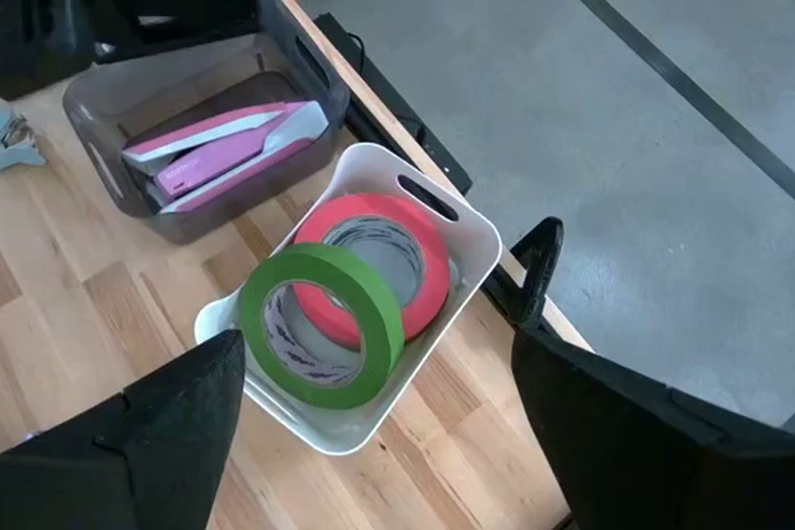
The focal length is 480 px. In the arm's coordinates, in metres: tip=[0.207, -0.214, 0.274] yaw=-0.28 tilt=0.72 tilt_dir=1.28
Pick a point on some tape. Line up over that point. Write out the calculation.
Tape: at (336, 320)
Spot straight below the gripper: (354, 413)
Error right in the picture ≈ -0.013 m
Error up in the picture ≈ 0.064 m
Picture right, in the arm's axes = (cos(yaw), sin(yaw)) = (cos(-0.28), sin(-0.28)) = (0.961, -0.276)
Picture up, in the arm's axes = (-sin(yaw), cos(yaw)) = (0.276, 0.961)
Move = error right * picture right + error up * picture up = -0.013 * (0.961, -0.276) + 0.064 * (0.276, 0.961) = (0.005, 0.065) m
Goal = tip + move = (0.207, -0.214) + (0.005, 0.065) = (0.212, -0.149) m
Length of the move = sqrt(0.005^2 + 0.065^2) = 0.065 m
Lined up before moving (within 0.02 m)? 0.065 >= 0.02, so no
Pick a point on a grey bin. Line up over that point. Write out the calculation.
Grey bin: at (103, 109)
Spot straight below the gripper: (354, 413)
Error right in the picture ≈ -0.217 m
Error up in the picture ≈ 0.250 m
Picture right, in the arm's axes = (cos(yaw), sin(yaw)) = (cos(-0.28), sin(-0.28)) = (0.961, -0.276)
Picture up, in the arm's axes = (-sin(yaw), cos(yaw)) = (0.276, 0.961)
Move = error right * picture right + error up * picture up = -0.217 * (0.961, -0.276) + 0.250 * (0.276, 0.961) = (-0.140, 0.300) m
Goal = tip + move = (0.207, -0.214) + (-0.140, 0.300) = (0.067, 0.086) m
Length of the move = sqrt((-0.140)^2 + 0.300^2) = 0.331 m
Lined up before moving (within 0.02 m)? 0.331 >= 0.02, so no
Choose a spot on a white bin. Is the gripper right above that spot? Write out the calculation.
White bin: at (460, 221)
Spot straight below the gripper: (354, 413)
Error right in the picture ≈ 0.079 m
Error up in the picture ≈ 0.138 m
Picture right, in the arm's axes = (cos(yaw), sin(yaw)) = (cos(-0.28), sin(-0.28)) = (0.961, -0.276)
Picture up, in the arm's axes = (-sin(yaw), cos(yaw)) = (0.276, 0.961)
Move = error right * picture right + error up * picture up = 0.079 * (0.961, -0.276) + 0.138 * (0.276, 0.961) = (0.114, 0.111) m
Goal = tip + move = (0.207, -0.214) + (0.114, 0.111) = (0.321, -0.103) m
Length of the move = sqrt(0.114^2 + 0.111^2) = 0.159 m
Lined up (within 0.02 m)? 0.159 >= 0.02, so no
